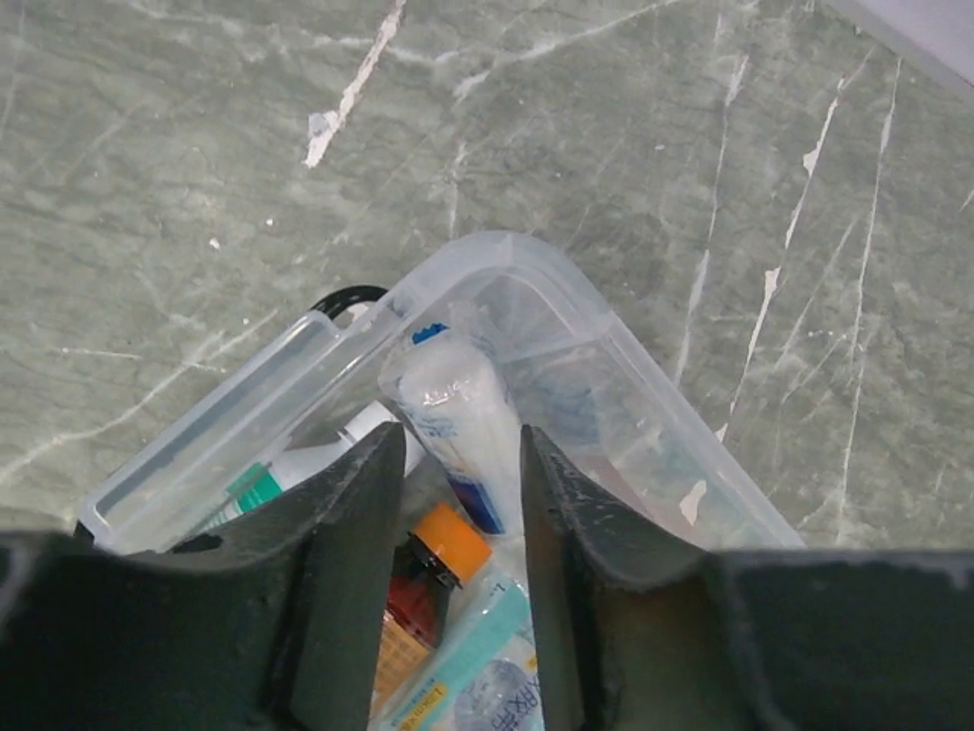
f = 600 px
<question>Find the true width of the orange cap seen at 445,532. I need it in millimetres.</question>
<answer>16 mm</answer>
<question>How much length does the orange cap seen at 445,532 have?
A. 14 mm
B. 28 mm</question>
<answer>B. 28 mm</answer>
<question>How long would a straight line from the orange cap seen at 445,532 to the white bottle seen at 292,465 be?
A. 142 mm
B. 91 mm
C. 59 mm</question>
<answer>C. 59 mm</answer>
